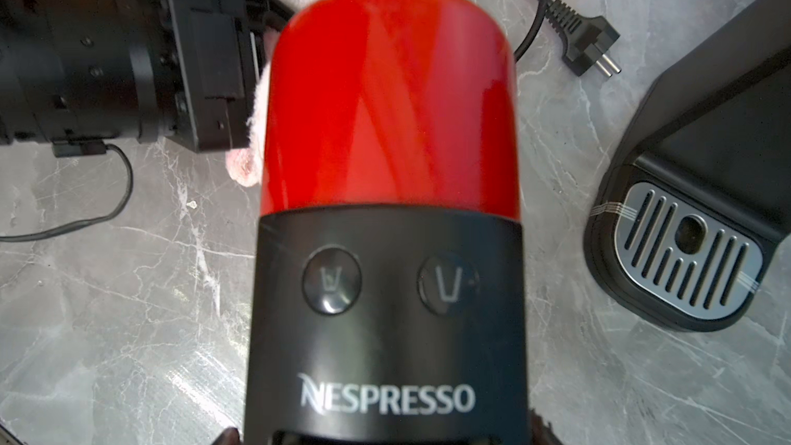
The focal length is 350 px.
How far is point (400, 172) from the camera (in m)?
0.082
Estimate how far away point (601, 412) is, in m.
0.256
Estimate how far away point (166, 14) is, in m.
0.133
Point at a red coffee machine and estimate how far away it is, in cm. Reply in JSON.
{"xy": [387, 266], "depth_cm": 7.7}
